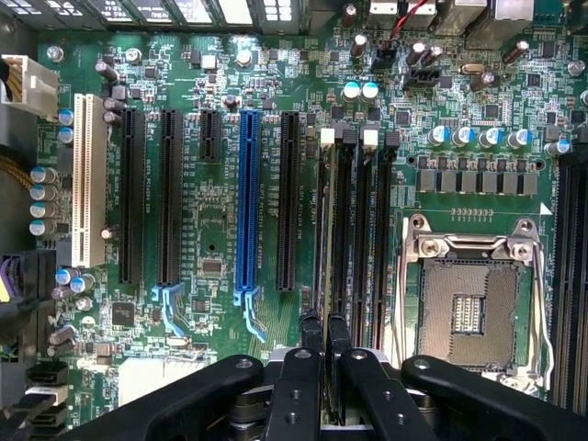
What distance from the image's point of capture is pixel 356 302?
0.186 m

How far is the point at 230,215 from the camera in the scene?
0.190 m

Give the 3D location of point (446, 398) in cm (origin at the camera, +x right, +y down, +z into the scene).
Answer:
(3.9, 4.4, 9.1)

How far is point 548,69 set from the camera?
0.184 metres

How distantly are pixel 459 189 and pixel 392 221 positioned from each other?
3.7 centimetres

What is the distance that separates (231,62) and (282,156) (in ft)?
0.188

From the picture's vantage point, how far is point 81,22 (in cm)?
18.1

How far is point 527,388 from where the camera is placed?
18.5cm

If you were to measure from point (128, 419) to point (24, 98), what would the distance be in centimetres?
16.5

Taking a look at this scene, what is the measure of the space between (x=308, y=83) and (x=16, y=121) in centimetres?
15.2

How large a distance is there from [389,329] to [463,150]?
0.100m

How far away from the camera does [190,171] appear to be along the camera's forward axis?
190mm

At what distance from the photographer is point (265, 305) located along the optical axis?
0.191m

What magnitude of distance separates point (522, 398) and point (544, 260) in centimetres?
13.2

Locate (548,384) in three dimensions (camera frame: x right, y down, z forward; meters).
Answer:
(0.130, 0.082, 0.183)

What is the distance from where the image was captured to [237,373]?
9.3cm

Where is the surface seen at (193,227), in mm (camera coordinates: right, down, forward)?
(-53, 1, 191)

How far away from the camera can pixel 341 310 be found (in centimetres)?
18.7
